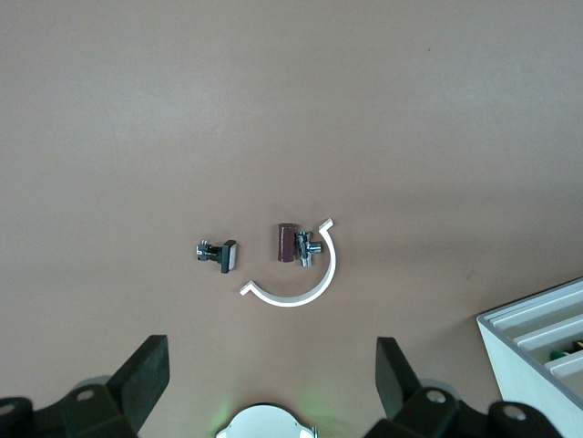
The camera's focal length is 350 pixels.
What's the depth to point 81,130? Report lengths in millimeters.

The camera depth at point 81,130 is 566mm.

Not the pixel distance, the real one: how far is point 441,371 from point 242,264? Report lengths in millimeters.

The segment joining point 441,371 and point 242,264 has a length of 427mm.

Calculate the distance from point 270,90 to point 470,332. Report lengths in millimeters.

Point 270,90 and point 470,332 are 556mm apart.

